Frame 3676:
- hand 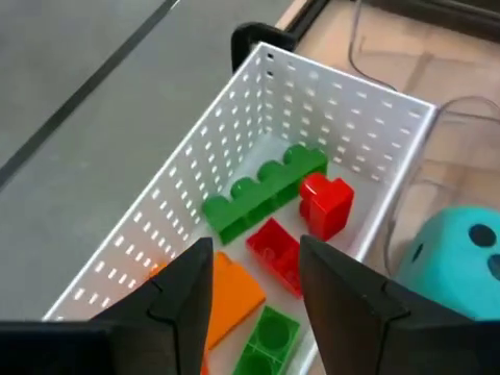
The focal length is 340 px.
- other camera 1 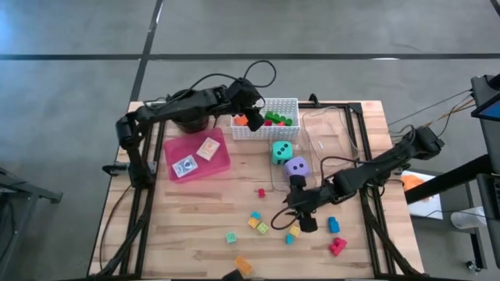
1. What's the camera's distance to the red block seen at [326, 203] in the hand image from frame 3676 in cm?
About 27.1 centimeters.
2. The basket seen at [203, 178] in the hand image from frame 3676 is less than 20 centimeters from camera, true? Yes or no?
No.
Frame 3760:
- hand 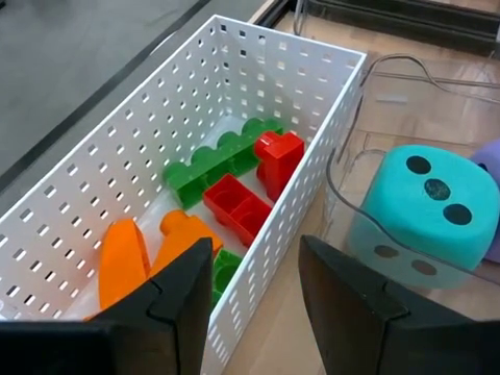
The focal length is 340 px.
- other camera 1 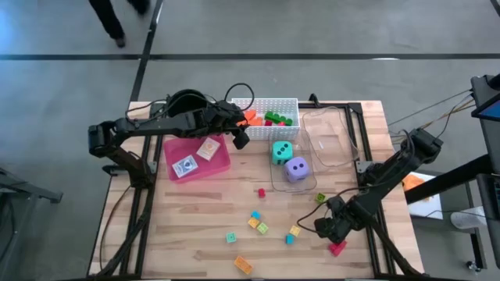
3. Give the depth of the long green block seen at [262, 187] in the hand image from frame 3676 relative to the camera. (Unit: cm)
About 31.6 centimeters.
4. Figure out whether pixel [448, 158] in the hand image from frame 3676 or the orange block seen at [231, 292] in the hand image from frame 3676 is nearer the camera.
The orange block seen at [231, 292] in the hand image from frame 3676.
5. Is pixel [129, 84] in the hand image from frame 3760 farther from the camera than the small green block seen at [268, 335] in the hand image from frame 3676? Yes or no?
Yes.
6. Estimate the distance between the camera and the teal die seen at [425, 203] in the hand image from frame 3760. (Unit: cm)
About 23.5 centimeters.
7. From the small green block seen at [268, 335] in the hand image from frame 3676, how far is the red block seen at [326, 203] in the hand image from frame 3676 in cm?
About 11.2 centimeters.
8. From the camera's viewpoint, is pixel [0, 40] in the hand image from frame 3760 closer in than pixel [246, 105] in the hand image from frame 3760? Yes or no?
No.
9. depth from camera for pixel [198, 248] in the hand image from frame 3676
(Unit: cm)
About 9.4 centimeters.
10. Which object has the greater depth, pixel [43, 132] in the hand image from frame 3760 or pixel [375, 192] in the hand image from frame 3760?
Pixel [43, 132] in the hand image from frame 3760.
